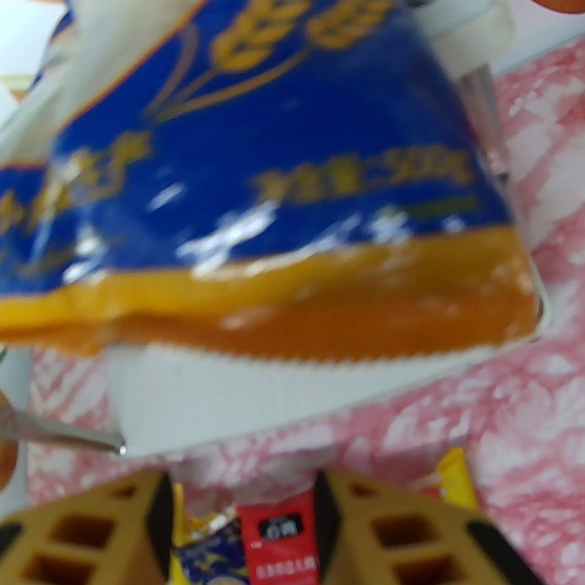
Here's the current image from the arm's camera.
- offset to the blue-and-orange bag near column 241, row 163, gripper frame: Left: 0 cm, up: 7 cm and forward: 1 cm
